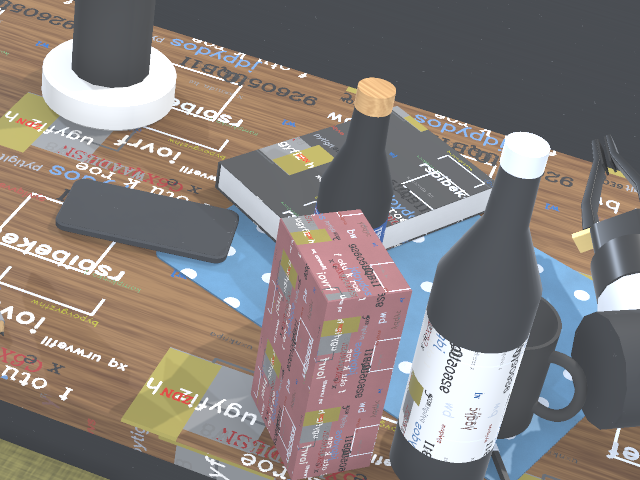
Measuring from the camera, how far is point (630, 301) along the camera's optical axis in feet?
3.785

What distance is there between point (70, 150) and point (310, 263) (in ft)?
1.485

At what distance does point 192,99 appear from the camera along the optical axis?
149.8 cm

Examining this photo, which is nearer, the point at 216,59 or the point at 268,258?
the point at 268,258

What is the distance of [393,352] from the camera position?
1.048 metres

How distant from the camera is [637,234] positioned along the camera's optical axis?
3.953 feet

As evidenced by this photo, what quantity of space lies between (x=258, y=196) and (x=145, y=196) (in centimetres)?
10.5

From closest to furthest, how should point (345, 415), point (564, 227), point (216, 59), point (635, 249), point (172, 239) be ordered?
point (345, 415)
point (635, 249)
point (172, 239)
point (564, 227)
point (216, 59)

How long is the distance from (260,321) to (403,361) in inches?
4.96

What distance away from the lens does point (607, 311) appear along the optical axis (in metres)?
1.132

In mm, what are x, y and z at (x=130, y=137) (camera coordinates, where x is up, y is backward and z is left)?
(101, -1427, 186)

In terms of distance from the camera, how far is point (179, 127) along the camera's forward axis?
1454 millimetres

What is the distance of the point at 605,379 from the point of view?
1119 mm

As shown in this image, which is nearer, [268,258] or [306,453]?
[306,453]

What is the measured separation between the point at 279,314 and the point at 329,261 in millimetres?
78

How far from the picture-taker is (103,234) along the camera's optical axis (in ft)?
4.219

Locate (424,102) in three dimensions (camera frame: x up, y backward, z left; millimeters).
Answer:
(164, -1735, -125)
